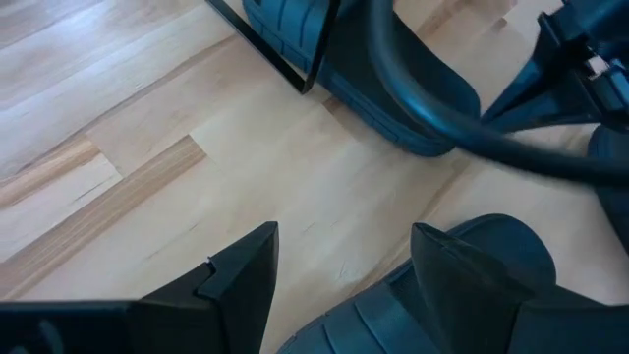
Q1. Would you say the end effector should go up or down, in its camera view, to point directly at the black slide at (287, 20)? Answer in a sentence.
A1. Shift up, then it points at the black slide at (287, 20).

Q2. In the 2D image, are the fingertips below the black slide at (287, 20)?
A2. Yes.

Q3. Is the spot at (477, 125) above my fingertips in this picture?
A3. Yes.

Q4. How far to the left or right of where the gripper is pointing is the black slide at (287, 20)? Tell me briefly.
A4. About 33 mm to the left, I think.

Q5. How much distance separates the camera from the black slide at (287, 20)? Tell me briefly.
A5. About 236 mm.

